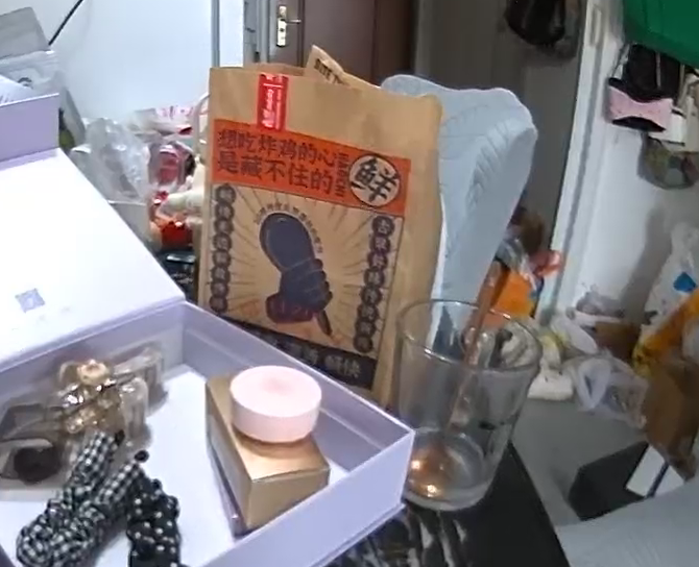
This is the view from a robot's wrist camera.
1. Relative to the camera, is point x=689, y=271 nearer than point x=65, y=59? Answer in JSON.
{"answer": false}
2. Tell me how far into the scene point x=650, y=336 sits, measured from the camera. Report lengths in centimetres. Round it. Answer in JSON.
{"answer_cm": 198}
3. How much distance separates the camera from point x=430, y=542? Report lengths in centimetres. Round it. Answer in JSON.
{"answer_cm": 35}
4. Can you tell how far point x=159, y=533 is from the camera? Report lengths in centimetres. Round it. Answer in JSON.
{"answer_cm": 30}
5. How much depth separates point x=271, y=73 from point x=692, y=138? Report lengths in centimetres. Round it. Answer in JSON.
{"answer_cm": 147}
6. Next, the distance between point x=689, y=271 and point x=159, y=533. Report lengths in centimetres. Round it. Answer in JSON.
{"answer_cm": 202}
